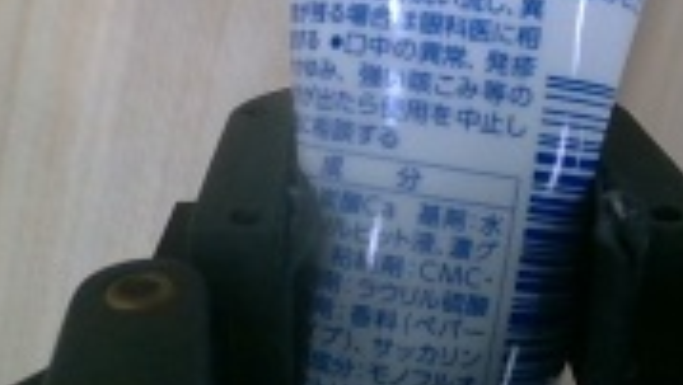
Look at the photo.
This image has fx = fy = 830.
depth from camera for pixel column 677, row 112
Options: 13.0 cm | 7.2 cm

13.0 cm

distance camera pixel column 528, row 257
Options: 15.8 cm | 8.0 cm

8.0 cm

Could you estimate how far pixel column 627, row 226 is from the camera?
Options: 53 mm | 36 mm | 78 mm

78 mm

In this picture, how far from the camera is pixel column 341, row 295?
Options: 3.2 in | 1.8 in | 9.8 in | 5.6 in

3.2 in

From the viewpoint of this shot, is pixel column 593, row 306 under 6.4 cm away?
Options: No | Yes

No

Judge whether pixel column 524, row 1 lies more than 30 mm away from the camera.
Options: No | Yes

Yes

